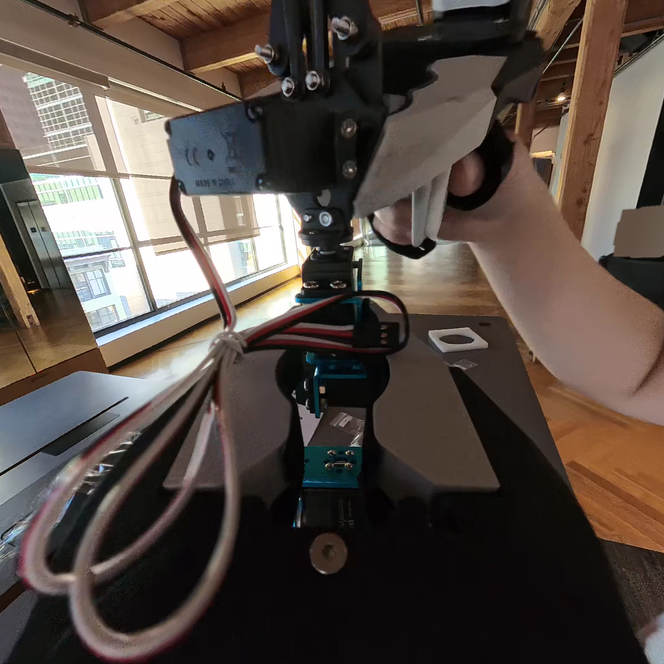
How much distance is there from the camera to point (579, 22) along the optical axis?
10.898ft

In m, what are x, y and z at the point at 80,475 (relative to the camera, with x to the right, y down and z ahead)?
(-0.061, 0.035, 0.077)

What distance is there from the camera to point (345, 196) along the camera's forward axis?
0.099 meters

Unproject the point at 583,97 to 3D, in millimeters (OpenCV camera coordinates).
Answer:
(1653, -1537, 2045)

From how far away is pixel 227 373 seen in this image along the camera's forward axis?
0.303 ft

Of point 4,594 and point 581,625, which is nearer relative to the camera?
point 581,625

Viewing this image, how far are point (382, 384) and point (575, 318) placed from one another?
20.3 centimetres

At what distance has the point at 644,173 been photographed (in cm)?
380.9

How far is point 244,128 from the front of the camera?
8.0cm

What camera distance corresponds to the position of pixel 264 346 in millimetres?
102

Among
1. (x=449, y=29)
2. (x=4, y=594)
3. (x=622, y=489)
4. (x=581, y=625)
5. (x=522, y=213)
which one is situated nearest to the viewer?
(x=581, y=625)

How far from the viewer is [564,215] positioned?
230.0 cm

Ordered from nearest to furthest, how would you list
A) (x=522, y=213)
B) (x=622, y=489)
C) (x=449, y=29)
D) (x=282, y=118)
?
1. (x=282, y=118)
2. (x=449, y=29)
3. (x=522, y=213)
4. (x=622, y=489)

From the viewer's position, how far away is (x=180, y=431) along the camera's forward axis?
2.99 inches

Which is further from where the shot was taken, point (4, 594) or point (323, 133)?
point (4, 594)

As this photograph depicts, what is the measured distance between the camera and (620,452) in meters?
1.747

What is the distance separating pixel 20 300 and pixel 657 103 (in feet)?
21.928

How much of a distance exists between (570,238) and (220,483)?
0.814ft

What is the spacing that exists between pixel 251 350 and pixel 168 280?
4.822 m

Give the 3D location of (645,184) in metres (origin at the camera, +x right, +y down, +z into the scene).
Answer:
(3.873, -1.824, 3.826)

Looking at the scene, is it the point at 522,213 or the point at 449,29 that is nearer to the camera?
the point at 449,29

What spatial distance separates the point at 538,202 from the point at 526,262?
3.8cm
